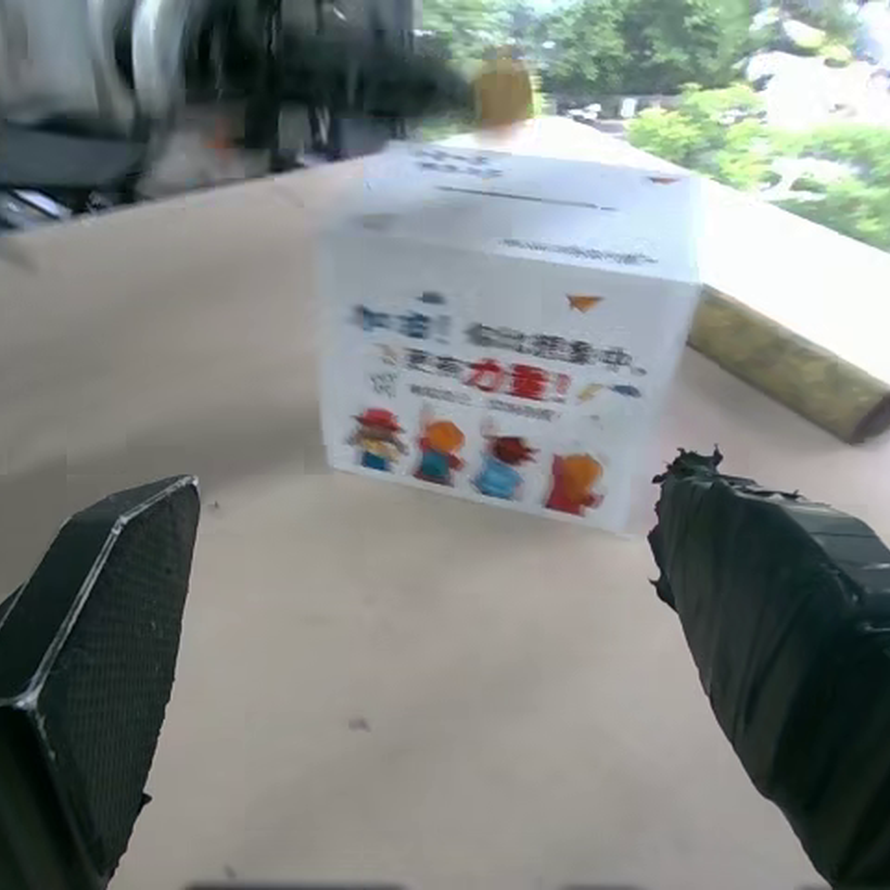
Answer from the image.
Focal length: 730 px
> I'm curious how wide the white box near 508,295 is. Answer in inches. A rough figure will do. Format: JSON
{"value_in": 6}
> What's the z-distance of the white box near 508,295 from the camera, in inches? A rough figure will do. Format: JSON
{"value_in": 12}
